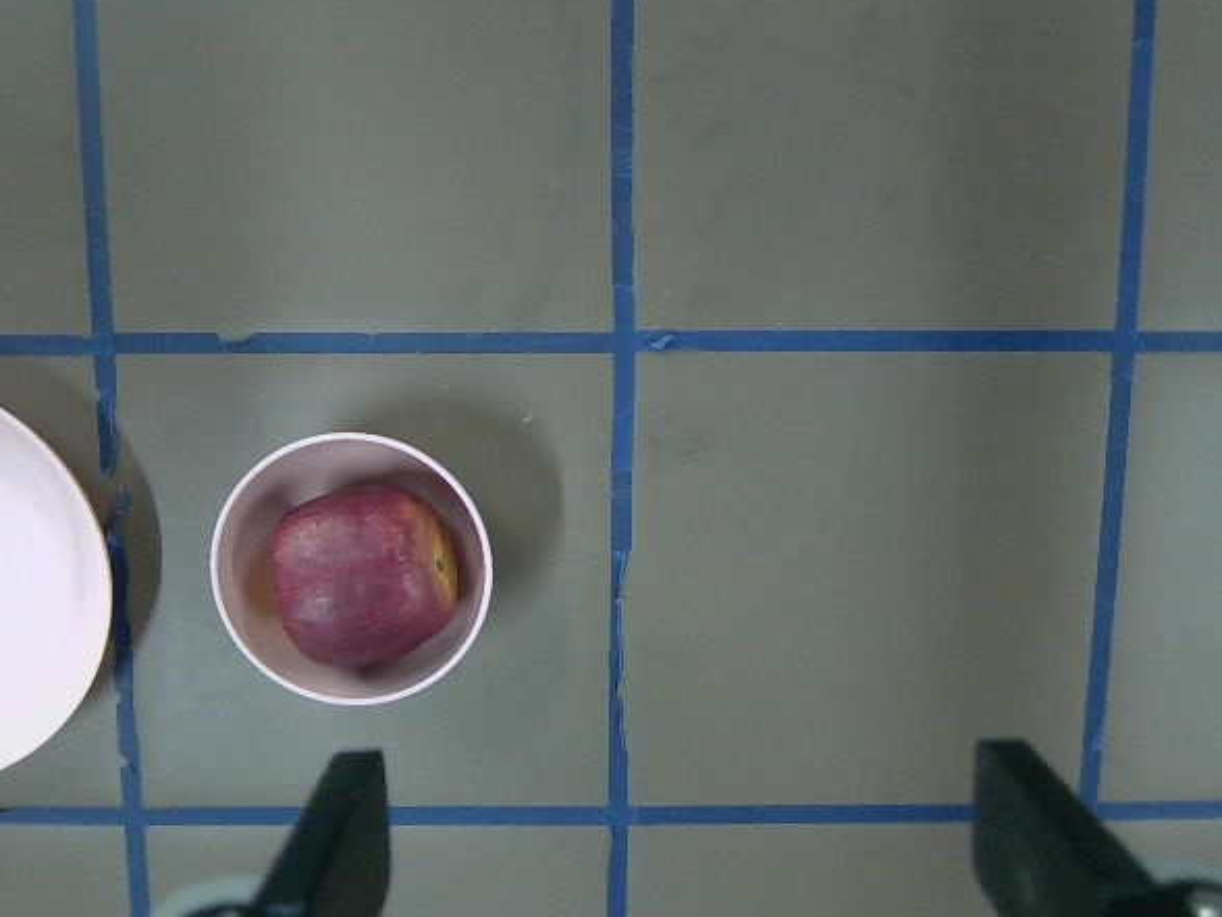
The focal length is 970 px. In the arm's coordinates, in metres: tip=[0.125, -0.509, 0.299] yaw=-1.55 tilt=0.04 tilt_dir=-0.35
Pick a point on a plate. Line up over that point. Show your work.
Plate: pixel (23, 593)
Going straight down, the gripper lands at: (625, 499)
Gap right in the picture ≈ -0.289 m
Gap up in the picture ≈ -0.037 m
Picture right, in the arm's axes = (cos(yaw), sin(yaw)) = (cos(-1.55), sin(-1.55)) = (0.021, -1.000)
Picture up, in the arm's axes = (-sin(yaw), cos(yaw)) = (1.000, 0.021)
Move = gap right × picture right + gap up × picture up = -0.289 × (0.021, -1.000) + (-0.037) × (1.000, 0.021) = (-0.043, 0.288) m
Goal = tip + move = (0.125, -0.509) + (-0.043, 0.288) = (0.082, -0.221) m
Distance to move = √((-0.043)² + 0.288²) = 0.291 m
Already lined up (within 0.02 m)? 0.291 ≥ 0.02, so no
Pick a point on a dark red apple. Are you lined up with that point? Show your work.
Dark red apple: pixel (360, 554)
Going straight down, the gripper lands at: (625, 499)
Gap right in the picture ≈ -0.112 m
Gap up in the picture ≈ -0.011 m
Picture right, in the arm's axes = (cos(yaw), sin(yaw)) = (cos(-1.55), sin(-1.55)) = (0.021, -1.000)
Picture up, in the arm's axes = (-sin(yaw), cos(yaw)) = (1.000, 0.021)
Move = gap right × picture right + gap up × picture up = -0.112 × (0.021, -1.000) + (-0.011) × (1.000, 0.021) = (-0.013, 0.112) m
Goal = tip + move = (0.125, -0.509) + (-0.013, 0.112) = (0.112, -0.397) m
Distance to move = √((-0.013)² + 0.112²) = 0.113 m
Lined up (within 0.02 m)? 0.113 ≥ 0.02, so no
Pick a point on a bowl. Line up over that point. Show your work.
Bowl: pixel (310, 468)
Going straight down, the gripper lands at: (625, 499)
Gap right in the picture ≈ -0.141 m
Gap up in the picture ≈ 0.022 m
Picture right, in the arm's axes = (cos(yaw), sin(yaw)) = (cos(-1.55), sin(-1.55)) = (0.021, -1.000)
Picture up, in the arm's axes = (-sin(yaw), cos(yaw)) = (1.000, 0.021)
Move = gap right × picture right + gap up × picture up = -0.141 × (0.021, -1.000) + 0.022 × (1.000, 0.021) = (0.019, 0.141) m
Goal = tip + move = (0.125, -0.509) + (0.019, 0.141) = (0.144, -0.368) m
Distance to move = √(0.019² + 0.141²) = 0.142 m
Already lined up (within 0.02 m)? 0.142 ≥ 0.02, so no
